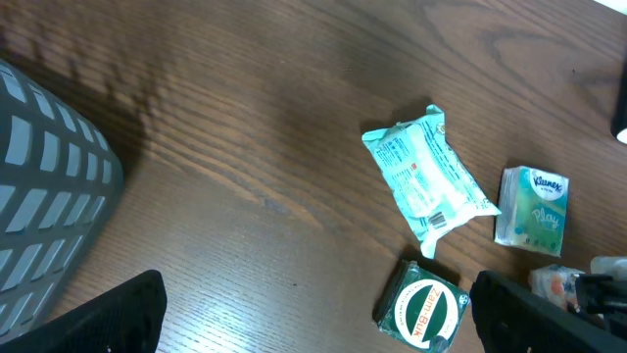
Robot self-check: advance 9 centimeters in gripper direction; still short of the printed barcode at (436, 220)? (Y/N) Y.
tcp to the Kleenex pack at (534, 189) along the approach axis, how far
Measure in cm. Roughly 18.2 centimeters.
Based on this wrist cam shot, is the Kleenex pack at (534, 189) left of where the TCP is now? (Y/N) N.
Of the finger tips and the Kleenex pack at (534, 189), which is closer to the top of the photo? The Kleenex pack at (534, 189) is closer to the top edge than the finger tips.
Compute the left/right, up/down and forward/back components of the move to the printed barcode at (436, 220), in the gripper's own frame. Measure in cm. In the end effector's own frame, reaching the printed barcode at (436, 220) takes a move of 10.4 centimeters to the right, 8.1 centimeters down and 15.8 centimeters forward.
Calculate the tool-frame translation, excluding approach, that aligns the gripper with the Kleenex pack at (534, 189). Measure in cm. The alignment correction needed for the Kleenex pack at (534, 189) in the end effector's frame is 19.9 centimeters to the right and 6.4 centimeters down.
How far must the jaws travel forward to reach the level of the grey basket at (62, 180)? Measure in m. Around 0.089 meters to go.
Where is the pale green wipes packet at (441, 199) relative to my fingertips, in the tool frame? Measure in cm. Move the gripper 10.7 centimeters to the right, 6.5 centimeters down and 16.5 centimeters forward.
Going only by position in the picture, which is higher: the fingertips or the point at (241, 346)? In the picture, the fingertips appear higher than the point at (241, 346).
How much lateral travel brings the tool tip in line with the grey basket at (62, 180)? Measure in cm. Something like 14.4 centimeters to the left.
